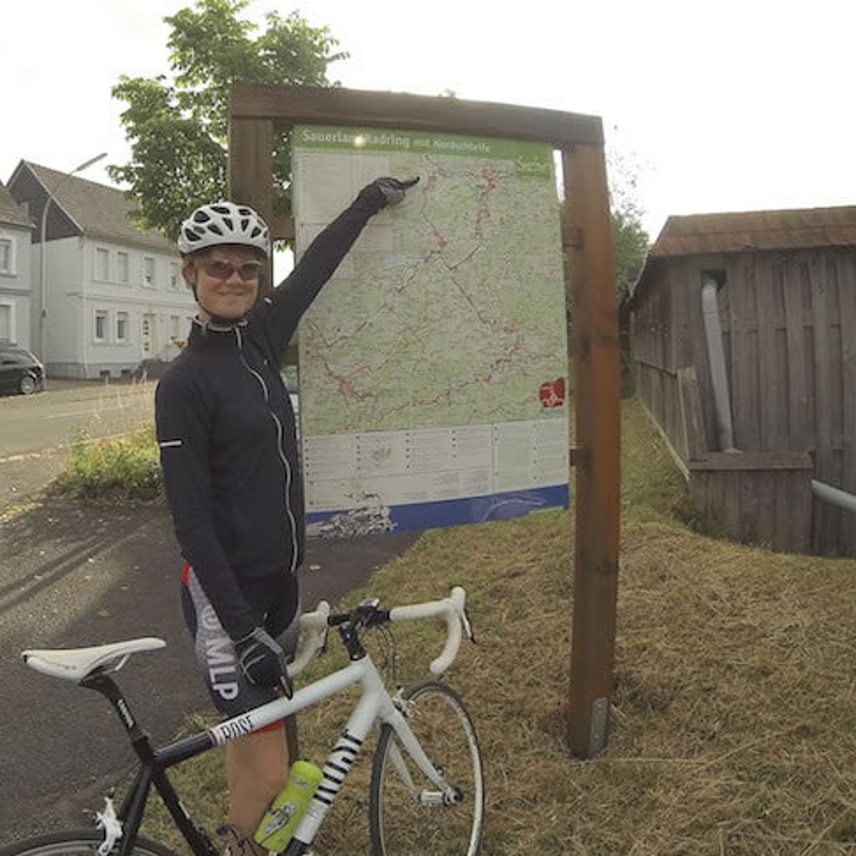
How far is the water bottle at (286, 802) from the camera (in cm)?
215.4
